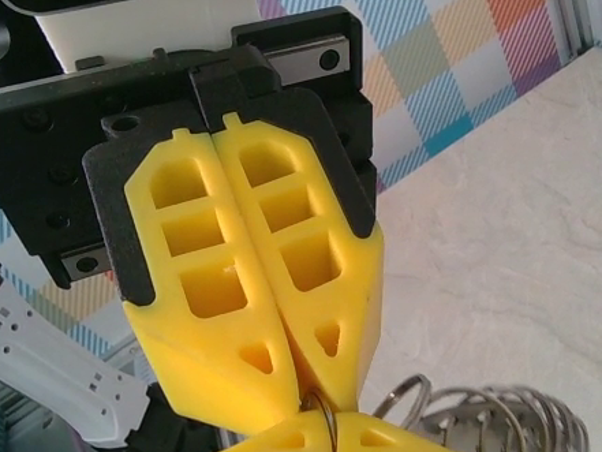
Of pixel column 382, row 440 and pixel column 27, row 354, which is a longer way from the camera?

pixel column 27, row 354

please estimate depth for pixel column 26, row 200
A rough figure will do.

5 inches

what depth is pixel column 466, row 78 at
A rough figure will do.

33 inches

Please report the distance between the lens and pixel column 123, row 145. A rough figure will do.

4 inches

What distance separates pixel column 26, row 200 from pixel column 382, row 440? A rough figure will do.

4 inches

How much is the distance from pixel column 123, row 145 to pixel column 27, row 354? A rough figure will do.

16 inches

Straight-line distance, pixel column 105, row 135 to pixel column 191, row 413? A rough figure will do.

3 inches

